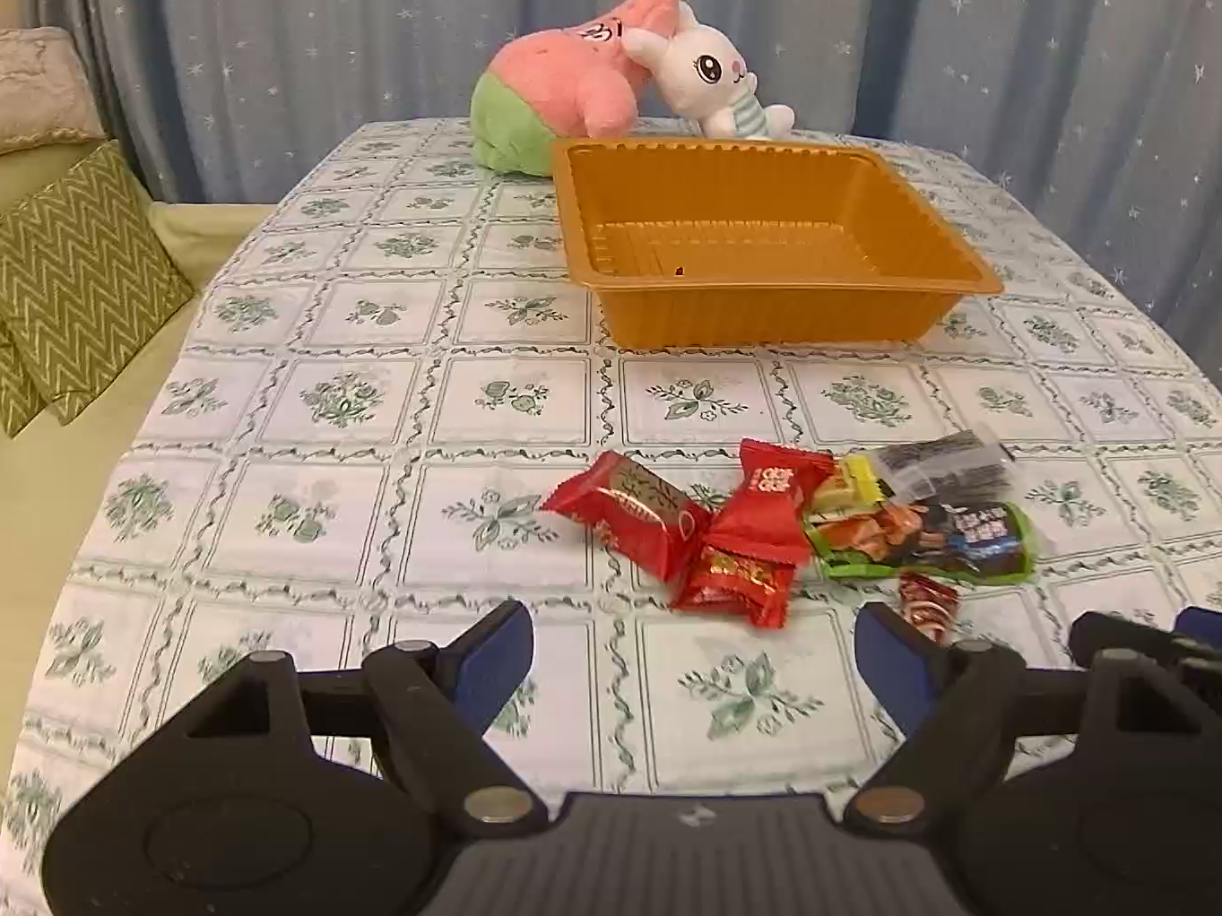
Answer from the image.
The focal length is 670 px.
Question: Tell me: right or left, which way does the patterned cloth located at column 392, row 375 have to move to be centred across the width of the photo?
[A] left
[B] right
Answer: B

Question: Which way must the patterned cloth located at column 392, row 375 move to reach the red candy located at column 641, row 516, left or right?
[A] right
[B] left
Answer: A

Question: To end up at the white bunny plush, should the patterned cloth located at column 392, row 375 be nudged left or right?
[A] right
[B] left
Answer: A

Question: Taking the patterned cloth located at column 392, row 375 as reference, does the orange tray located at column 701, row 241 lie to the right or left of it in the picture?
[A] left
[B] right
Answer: B

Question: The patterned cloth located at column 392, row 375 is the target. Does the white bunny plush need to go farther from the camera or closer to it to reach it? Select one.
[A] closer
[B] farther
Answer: A

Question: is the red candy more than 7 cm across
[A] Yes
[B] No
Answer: B

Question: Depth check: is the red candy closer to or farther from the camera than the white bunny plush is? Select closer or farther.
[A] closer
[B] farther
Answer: A

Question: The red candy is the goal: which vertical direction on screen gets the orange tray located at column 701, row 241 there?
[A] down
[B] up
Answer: A

